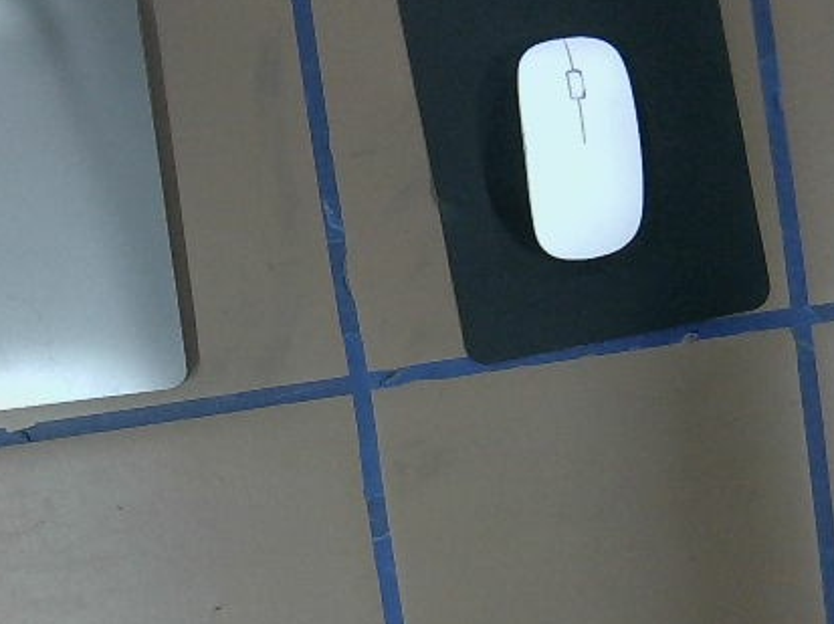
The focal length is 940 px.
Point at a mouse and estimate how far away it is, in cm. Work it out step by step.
Position in the image: (580, 128)
Edge pixels: (570, 36), (594, 257)
Size in the image = sqrt((594 - 570)**2 + (257 - 36)**2) = 222 px
Physical size ~ 11.2 cm
Depth = focal length * physical size / size in the image = 940 * 11.2 / 222 = 47.4 cm
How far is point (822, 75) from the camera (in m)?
0.492
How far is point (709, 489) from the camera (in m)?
0.505
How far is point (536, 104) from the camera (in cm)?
47.1
